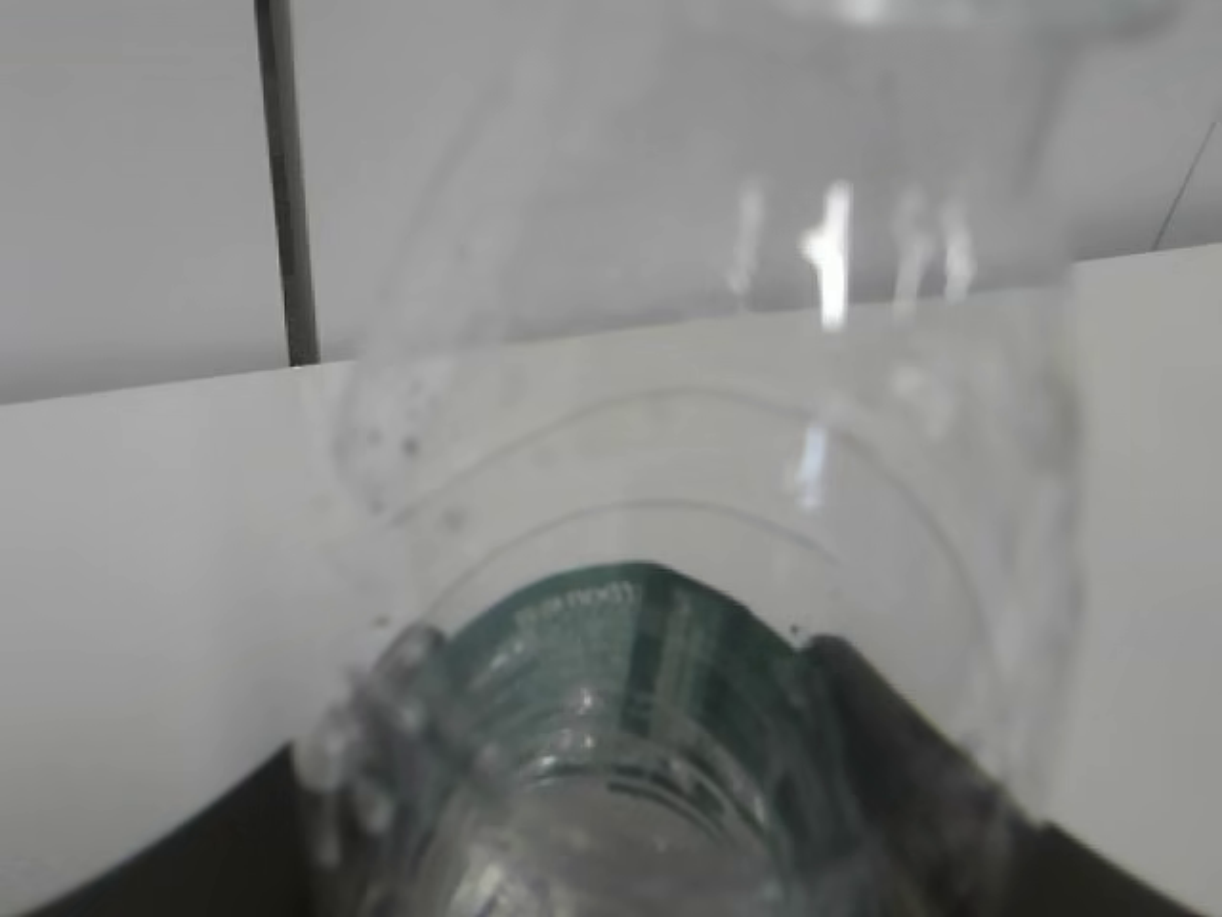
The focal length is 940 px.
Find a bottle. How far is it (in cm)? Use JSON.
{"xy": [707, 430], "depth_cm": 28.2}
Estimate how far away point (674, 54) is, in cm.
28.4
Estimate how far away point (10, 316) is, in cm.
25.2
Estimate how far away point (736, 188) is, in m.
0.324
